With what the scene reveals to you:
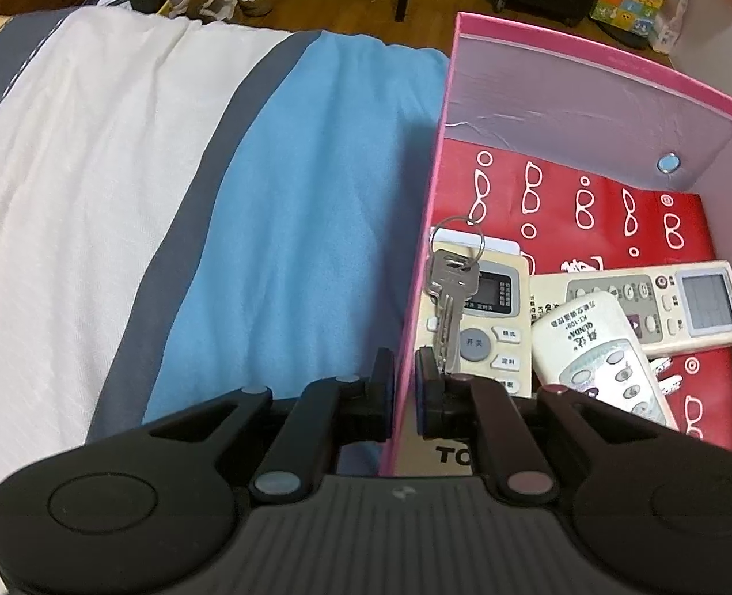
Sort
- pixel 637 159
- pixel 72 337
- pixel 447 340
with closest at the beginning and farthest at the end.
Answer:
pixel 447 340 < pixel 72 337 < pixel 637 159

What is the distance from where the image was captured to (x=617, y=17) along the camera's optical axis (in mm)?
1134

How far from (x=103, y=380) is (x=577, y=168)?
32.2 cm

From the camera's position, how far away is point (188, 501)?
2.25 inches

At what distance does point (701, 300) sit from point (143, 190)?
0.35 metres

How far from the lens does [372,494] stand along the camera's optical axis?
0.201 feet

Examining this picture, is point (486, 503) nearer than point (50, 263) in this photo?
Yes

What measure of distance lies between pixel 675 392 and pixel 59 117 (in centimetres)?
48.9

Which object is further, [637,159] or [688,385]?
[637,159]

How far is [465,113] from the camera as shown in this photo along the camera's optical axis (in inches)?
9.68

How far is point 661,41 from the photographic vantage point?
114.5 cm

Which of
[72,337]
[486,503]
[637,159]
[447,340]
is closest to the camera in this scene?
[486,503]

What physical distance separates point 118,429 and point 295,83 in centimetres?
26.7

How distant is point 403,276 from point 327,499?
0.608ft

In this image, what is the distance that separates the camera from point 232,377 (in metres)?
0.21

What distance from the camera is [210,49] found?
32.2 centimetres

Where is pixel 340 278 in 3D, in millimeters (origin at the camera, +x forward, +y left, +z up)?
(236, 14, 10)

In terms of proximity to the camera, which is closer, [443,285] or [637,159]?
[443,285]

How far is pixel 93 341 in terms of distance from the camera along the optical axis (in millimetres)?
210

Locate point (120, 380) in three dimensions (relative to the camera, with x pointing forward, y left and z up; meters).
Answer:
(0.204, 0.133, -0.047)

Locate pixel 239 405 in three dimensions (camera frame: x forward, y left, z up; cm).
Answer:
(8.5, 2.6, -2.2)

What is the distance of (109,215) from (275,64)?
0.586ft

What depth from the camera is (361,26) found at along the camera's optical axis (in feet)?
3.37
